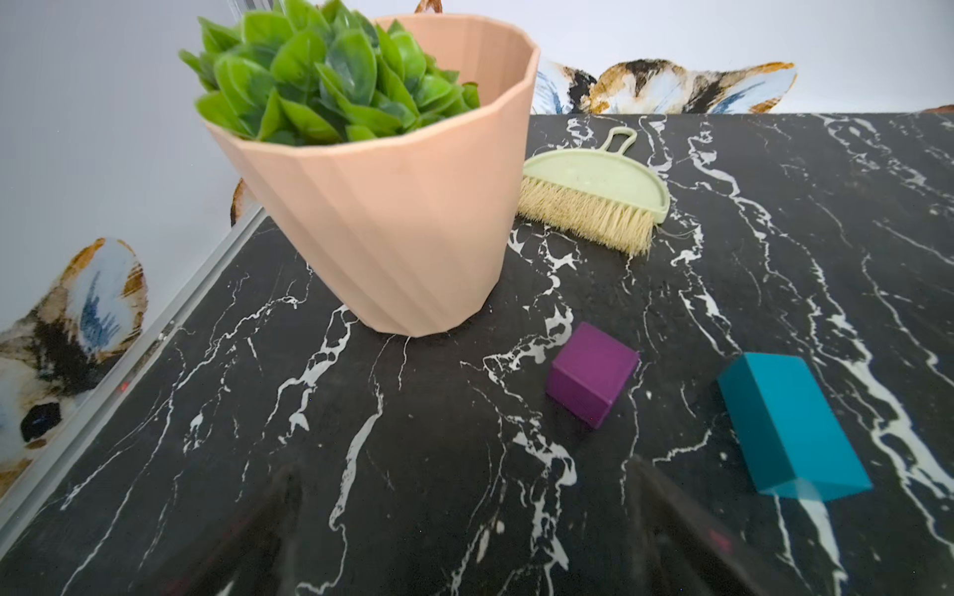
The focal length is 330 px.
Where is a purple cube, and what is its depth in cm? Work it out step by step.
Position in the image: (591, 374)
Endpoints: (567, 409), (611, 337)
Apparent size = √((611 − 567)² + (409 − 337)²) = 84 px
Real size ≈ 3.9 cm
Distance from the camera = focal length × real size / apparent size = 330 × 3.9 / 84 = 15.3 cm
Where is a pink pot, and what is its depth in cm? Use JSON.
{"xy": [392, 232], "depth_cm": 12.3}
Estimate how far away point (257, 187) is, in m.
0.12
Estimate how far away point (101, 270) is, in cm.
24.7
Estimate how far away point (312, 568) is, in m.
0.14
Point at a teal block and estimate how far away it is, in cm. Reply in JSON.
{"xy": [789, 423], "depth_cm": 13.4}
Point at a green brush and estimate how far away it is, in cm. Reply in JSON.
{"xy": [594, 198], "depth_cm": 25.4}
